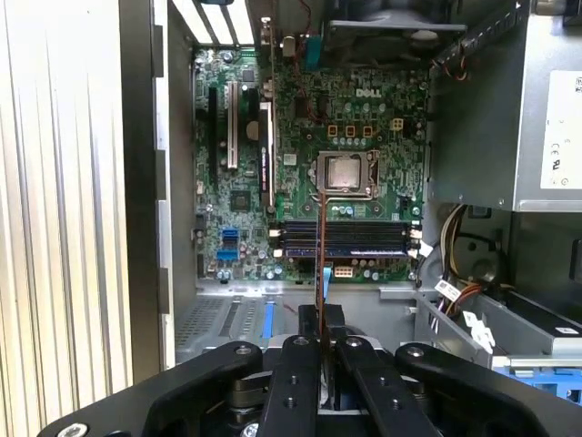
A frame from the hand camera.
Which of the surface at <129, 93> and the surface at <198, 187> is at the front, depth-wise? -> The surface at <129, 93> is closer to the camera.
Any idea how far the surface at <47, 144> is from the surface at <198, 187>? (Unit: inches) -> About 6.8 in apart.
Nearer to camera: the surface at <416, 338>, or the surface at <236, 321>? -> The surface at <236, 321> sits closer.
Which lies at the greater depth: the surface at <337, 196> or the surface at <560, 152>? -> Farther: the surface at <337, 196>
